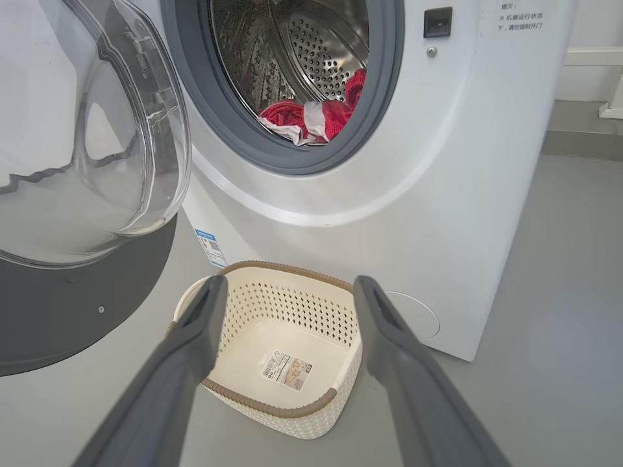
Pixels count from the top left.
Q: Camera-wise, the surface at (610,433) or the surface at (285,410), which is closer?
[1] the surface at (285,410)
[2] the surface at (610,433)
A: 1
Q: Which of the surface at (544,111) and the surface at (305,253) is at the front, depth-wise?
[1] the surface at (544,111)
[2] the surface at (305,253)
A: 1
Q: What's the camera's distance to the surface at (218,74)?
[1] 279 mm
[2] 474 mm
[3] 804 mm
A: 2
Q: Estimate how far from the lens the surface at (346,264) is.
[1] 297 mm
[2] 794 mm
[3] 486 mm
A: 3
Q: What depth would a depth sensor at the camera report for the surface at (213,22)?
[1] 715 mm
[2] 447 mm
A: 2
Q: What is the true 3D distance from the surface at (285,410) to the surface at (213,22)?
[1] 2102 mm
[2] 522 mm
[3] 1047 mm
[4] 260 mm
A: 2
